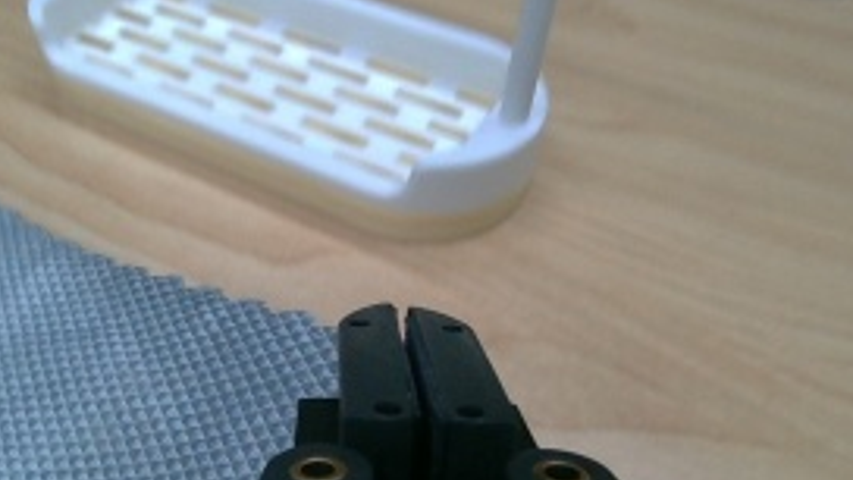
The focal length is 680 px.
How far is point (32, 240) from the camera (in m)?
0.181
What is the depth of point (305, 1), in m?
0.217
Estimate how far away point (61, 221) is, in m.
0.187
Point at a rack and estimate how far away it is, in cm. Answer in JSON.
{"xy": [290, 95], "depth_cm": 20.3}
